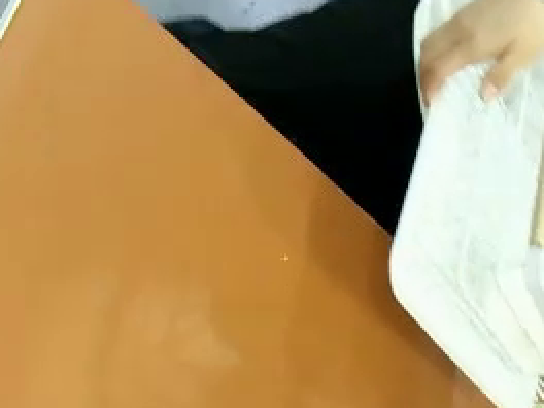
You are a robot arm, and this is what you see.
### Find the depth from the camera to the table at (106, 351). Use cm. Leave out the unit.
51.4

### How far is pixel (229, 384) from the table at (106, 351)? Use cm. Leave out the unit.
13.3

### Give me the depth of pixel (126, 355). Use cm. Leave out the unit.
52.8

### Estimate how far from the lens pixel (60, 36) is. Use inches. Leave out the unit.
20.7

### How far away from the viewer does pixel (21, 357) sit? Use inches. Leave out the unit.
18.0

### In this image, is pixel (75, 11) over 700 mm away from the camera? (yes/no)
No.

